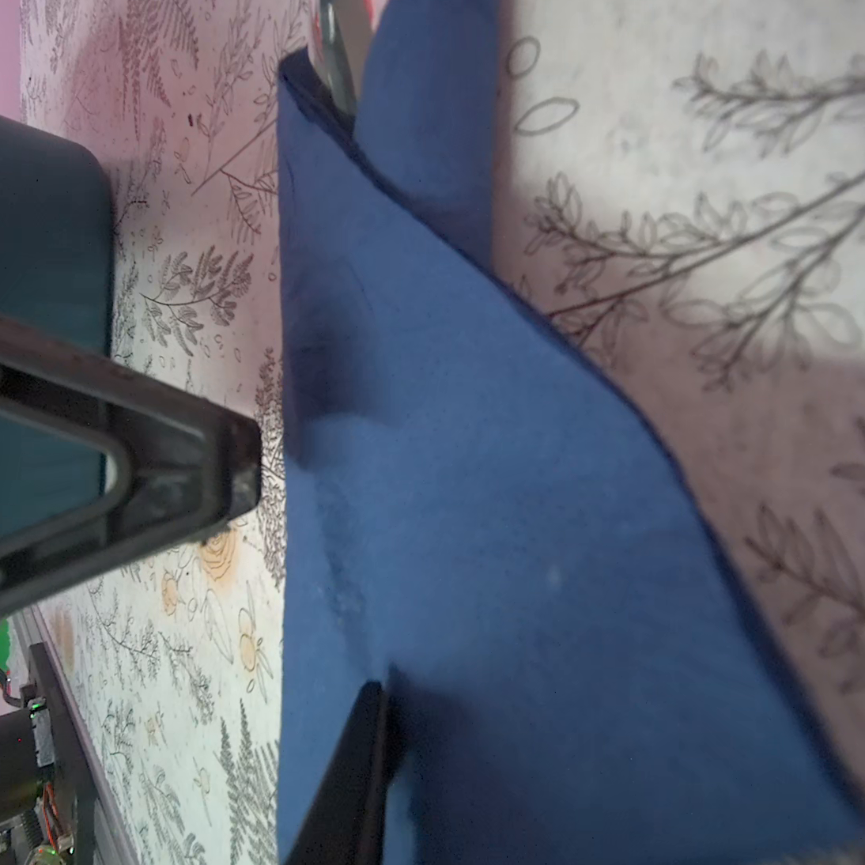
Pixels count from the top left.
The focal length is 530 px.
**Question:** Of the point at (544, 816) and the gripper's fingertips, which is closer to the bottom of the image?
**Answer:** The point at (544, 816)

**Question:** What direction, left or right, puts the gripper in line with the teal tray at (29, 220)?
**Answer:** Left

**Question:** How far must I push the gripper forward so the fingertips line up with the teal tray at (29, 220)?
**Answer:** 7 inches

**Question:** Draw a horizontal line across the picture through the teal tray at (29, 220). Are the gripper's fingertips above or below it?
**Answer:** Below

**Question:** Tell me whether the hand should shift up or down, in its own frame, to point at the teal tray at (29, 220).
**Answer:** Up

